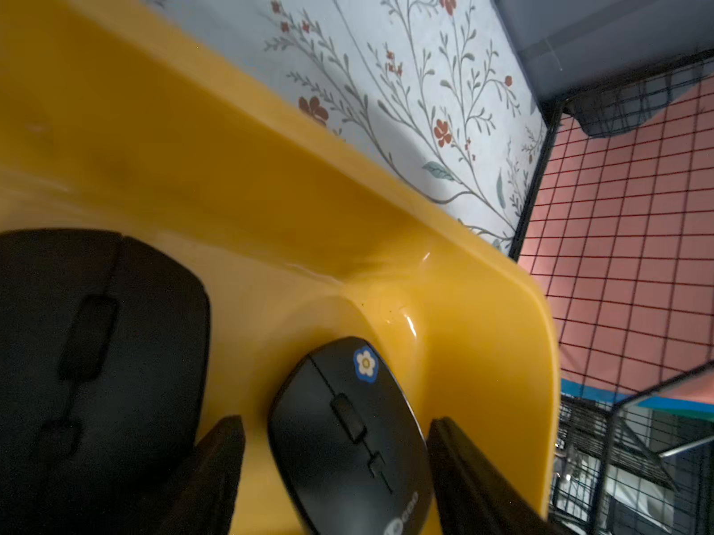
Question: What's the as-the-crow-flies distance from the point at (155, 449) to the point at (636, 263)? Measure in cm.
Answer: around 25.1 centimetres

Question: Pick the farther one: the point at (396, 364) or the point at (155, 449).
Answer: the point at (396, 364)

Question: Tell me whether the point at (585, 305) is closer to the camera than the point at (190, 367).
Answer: no

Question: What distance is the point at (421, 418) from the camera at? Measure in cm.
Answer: around 16.2 centimetres

